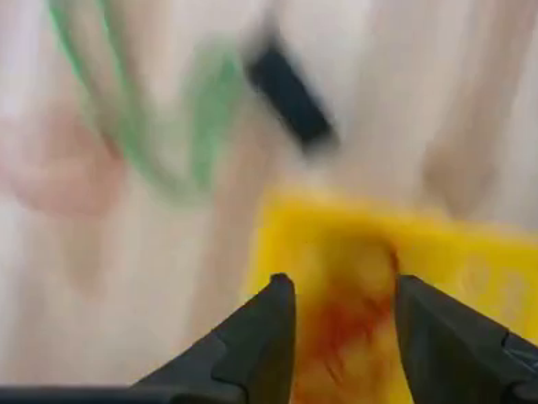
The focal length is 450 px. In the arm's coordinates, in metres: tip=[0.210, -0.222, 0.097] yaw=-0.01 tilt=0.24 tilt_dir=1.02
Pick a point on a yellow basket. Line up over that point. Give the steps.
Yellow basket: pixel (339, 245)
Spot straight below the gripper: (302, 226)
Gap right in the image ≈ 0.018 m
Gap up in the image ≈ -0.010 m
Image right, in the arm's axes = (cos(yaw), sin(yaw)) = (cos(-0.01), sin(-0.01)) = (1.000, -0.010)
Image up, in the arm's axes = (-sin(yaw), cos(yaw)) = (0.010, 1.000)
Move = gap right · image right + gap up · image up = 0.018 · (1.000, -0.010) + (-0.010) · (0.010, 1.000) = (0.018, -0.010) m
Target = tip + move = (0.210, -0.222) + (0.018, -0.010) = (0.228, -0.232) m
Length of the move = √(0.018² + (-0.010)²) = 0.021 m
Lined up before the move (within 0.02 m)? 0.021 ≥ 0.02, so no
